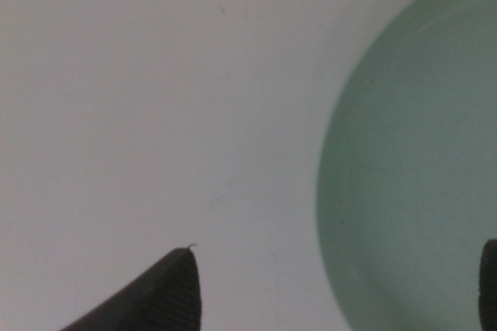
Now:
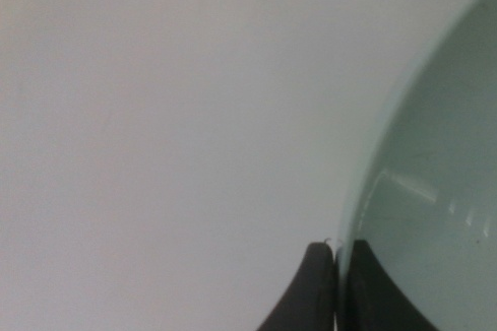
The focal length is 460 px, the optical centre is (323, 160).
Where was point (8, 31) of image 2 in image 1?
out of view
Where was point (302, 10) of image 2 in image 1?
out of view
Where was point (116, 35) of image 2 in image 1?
out of view
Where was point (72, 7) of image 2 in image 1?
out of view
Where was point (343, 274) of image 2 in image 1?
on the gripper
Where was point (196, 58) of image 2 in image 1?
out of view
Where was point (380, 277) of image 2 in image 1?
on the gripper
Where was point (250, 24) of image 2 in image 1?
out of view
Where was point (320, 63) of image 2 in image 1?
out of view
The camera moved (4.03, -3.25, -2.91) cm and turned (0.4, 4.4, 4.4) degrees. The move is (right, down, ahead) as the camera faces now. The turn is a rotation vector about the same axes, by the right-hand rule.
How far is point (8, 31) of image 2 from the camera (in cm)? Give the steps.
Match in image 1: out of view, so can't triangulate
Depth by eye: about 19.3 cm
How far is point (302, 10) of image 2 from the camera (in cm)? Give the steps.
Match in image 1: out of view, so can't triangulate
Depth by eye: about 20.6 cm
